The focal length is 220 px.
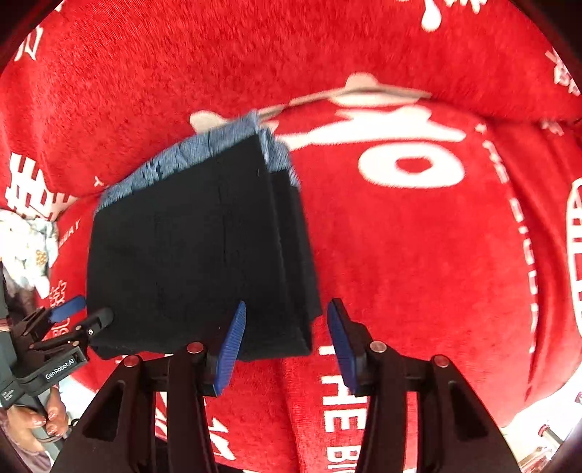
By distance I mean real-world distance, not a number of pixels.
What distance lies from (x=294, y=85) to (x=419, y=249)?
22.0 cm

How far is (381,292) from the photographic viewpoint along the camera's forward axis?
0.591 ft

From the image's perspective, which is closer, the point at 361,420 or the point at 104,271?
the point at 361,420

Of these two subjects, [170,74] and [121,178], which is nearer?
[170,74]

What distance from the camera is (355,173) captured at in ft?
0.703

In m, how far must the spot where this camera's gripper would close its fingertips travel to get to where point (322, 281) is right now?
0.073

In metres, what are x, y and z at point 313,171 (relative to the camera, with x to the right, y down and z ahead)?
(0.028, -0.081, 0.226)

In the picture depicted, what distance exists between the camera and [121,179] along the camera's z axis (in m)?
0.309

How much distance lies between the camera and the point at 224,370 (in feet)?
0.242

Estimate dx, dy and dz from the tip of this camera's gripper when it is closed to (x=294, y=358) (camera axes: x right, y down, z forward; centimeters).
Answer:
(0.6, 6.3, 5.5)

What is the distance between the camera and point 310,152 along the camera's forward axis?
233 millimetres

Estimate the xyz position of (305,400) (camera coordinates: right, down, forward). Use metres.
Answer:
(0.018, 0.141, 0.173)

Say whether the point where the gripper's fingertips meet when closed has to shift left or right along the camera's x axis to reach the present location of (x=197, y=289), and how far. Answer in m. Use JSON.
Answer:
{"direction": "left", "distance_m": 0.065}

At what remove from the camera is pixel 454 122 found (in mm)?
199

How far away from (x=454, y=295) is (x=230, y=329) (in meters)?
0.192

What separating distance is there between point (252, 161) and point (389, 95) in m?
0.225

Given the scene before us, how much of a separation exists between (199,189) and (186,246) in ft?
0.156

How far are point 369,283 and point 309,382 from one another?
0.342 feet

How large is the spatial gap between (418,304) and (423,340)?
0.034 metres

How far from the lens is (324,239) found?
20.5cm

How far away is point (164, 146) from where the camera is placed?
0.263 m

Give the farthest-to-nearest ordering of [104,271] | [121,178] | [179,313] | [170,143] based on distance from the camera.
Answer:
[121,178], [170,143], [104,271], [179,313]

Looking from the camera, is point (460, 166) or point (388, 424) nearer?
point (388, 424)

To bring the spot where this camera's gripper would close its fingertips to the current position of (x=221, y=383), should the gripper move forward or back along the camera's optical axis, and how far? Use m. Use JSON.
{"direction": "back", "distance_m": 0.062}

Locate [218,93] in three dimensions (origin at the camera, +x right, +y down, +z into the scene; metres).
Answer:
(-0.078, -0.177, 0.204)

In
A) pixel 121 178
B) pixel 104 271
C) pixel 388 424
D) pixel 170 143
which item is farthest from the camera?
pixel 121 178

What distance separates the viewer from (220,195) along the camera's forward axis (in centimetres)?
16.3
